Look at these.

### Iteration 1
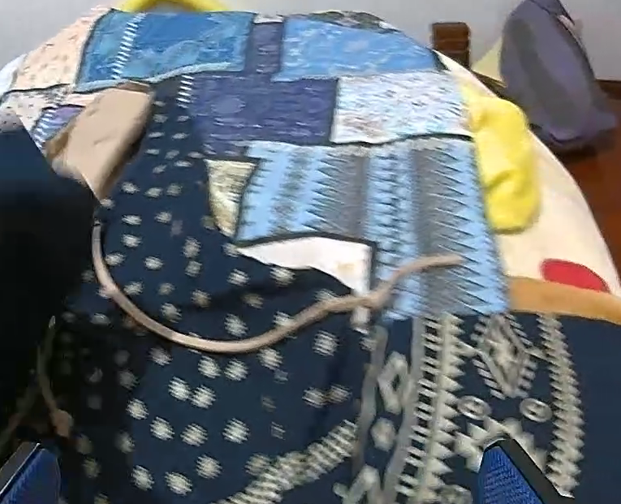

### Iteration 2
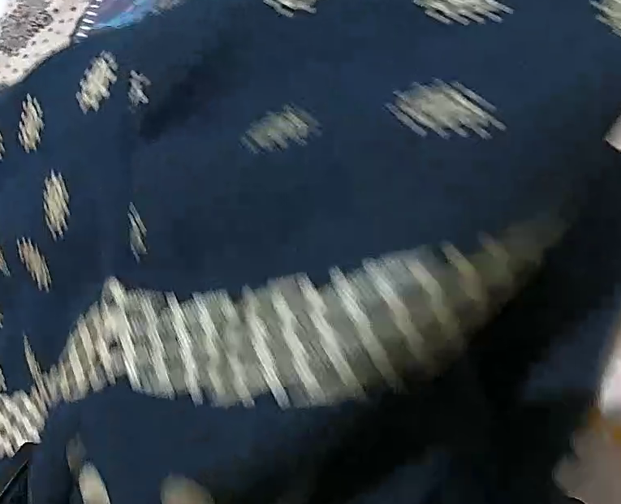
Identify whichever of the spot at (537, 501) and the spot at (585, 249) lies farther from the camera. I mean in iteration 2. spot at (585, 249)
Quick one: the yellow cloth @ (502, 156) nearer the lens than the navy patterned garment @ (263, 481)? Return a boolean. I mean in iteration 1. False
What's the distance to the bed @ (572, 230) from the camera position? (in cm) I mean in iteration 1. 41.8
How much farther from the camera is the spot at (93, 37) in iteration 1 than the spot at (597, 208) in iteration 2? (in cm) 57.7
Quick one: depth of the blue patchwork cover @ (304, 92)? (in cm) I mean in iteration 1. 51.8
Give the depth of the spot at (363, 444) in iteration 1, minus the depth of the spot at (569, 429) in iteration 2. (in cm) 12.1
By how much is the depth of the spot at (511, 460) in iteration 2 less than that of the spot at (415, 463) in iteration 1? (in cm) 11.1
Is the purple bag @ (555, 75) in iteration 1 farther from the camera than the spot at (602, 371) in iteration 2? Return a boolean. True
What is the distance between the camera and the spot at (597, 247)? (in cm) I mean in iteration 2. 10.1
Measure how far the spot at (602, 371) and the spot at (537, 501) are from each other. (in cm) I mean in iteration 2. 3.8
